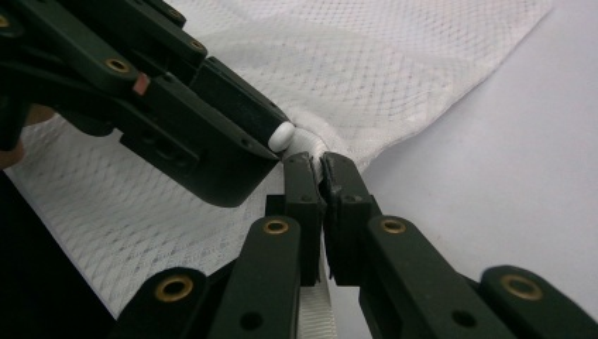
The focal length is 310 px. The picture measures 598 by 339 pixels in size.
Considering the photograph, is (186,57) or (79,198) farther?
(79,198)

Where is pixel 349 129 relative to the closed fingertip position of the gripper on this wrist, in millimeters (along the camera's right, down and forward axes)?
(18, -30, 48)

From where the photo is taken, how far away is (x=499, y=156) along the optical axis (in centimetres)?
16.5

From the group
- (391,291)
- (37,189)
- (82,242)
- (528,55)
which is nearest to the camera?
(391,291)

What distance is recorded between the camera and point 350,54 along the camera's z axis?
0.206 m

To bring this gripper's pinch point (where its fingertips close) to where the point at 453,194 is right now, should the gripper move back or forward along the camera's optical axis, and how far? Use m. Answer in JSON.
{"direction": "forward", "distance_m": 0.041}

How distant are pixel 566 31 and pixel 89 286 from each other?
0.336m

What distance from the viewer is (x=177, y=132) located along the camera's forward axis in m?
0.079

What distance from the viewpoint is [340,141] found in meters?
0.126

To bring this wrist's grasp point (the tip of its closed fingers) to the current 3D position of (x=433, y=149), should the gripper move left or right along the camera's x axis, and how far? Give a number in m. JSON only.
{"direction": "right", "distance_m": 0.067}

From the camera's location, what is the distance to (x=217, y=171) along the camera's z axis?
84 millimetres

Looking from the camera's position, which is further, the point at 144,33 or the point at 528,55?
the point at 528,55

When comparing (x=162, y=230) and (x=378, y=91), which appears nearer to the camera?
(x=162, y=230)

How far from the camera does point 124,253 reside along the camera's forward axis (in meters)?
0.122

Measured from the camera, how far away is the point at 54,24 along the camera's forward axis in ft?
0.226

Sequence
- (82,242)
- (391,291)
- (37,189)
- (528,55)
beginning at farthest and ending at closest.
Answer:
(528,55)
(37,189)
(82,242)
(391,291)

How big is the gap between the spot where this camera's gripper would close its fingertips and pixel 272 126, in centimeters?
3.0

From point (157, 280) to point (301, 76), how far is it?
0.157 meters

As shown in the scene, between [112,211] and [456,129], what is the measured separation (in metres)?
0.187

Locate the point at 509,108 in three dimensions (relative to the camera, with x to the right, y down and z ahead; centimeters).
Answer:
(12.9, -3.8, 18.5)

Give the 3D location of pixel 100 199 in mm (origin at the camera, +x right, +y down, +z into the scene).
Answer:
(-95, 14, 146)

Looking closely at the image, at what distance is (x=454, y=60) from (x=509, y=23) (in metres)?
0.070

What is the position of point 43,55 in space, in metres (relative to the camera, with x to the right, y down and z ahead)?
(-0.056, -0.025, 0.067)

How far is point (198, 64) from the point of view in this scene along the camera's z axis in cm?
11.4

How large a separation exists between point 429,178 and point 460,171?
18mm

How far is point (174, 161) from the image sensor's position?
3.19 inches
